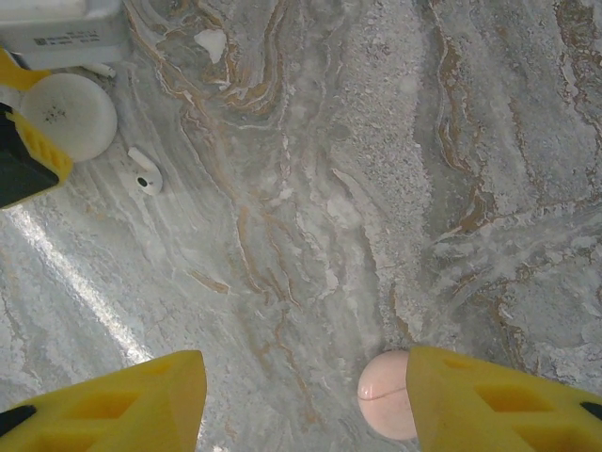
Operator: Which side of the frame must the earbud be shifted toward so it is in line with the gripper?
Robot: Right.
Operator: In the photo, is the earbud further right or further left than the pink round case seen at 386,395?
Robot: Left.
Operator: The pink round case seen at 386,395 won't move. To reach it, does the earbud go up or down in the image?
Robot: Down.
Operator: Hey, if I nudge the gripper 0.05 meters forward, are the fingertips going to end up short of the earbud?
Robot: Yes.
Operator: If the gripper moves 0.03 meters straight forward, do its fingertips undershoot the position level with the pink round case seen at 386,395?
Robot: Yes.
